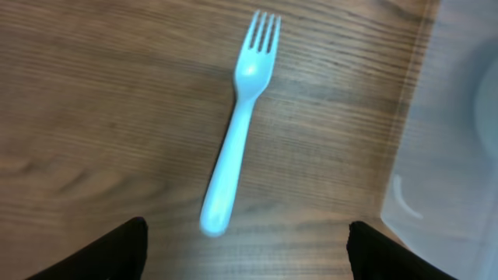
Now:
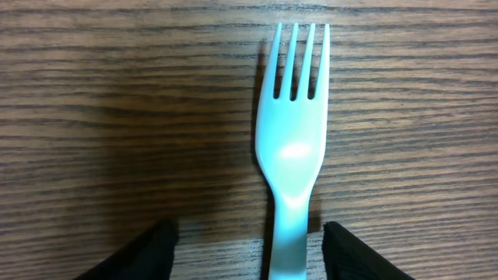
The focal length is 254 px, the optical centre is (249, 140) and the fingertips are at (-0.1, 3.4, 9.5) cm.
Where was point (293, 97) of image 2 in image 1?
[258, 51]
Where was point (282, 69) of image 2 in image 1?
[255, 35]
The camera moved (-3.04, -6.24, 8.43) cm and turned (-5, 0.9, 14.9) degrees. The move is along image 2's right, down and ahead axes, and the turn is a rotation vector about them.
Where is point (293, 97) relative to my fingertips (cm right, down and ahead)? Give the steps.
Same point in image 1: (258, 51)
Lens distortion: small
Without the rotation = (258, 51) rotated by (5, -0.9, -14.9) degrees = (227, 27)
Parallax in y = 27 − 97 = -70 px
Pixels from centre = 27 − 140 = -113 px
Depth = (focal length × move down − pixels from centre × move ahead) ÷ parallax = (254 × (-6.24) − (-113) × 8.43) ÷ (-70) = (-1584.96 − (-952.59)) ÷ (-70) = -632.37 ÷ (-70) = 9.0 cm
Right of the camera = (x − centre x) × depth ÷ focal length = (293 − 249) × 9.0 ÷ 254 = 1.6 cm
Down from the camera = (y − centre y) × depth ÷ focal length = (97 − 140) × 9.0 ÷ 254 = -1.5 cm
From the fingertips = (right, down, depth) − fingertips = (1.6, -1.5, 9.0) − (-0.1, 3.4, 9.5) = (1.7, -4.9, -0.5) cm
Between the fingers? no
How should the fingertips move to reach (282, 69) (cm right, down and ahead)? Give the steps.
Same point in image 1: (255, 35)
Lens distortion: small
Without the rotation = (255, 35) rotated by (5, -0.9, -14.9) degrees = (220, 11)
Parallax in x = 220 − 282 = -62 px
Pixels from centre = 220 − 249 = -29 px
Depth = (focal length × move right − pixels from centre × move ahead) ÷ parallax = (254 × (-3.04) − (-29) × 8.43) ÷ (-62) = (-772.16 − (-244.47)) ÷ (-62) = -527.69 ÷ (-62) = 8.5 cm
Right of the camera = (x − centre x) × depth ÷ focal length = (282 − 249) × 8.5 ÷ 254 = 1.1 cm
Down from the camera = (y − centre y) × depth ÷ focal length = (69 − 140) × 8.5 ÷ 254 = -2.4 cm
From the fingertips = (right, down, depth) − fingertips = (1.1, -2.4, 8.5) − (-0.1, 3.4, 9.5) = (1.2, -5.8, -1.0) cm
Between the fingers? no
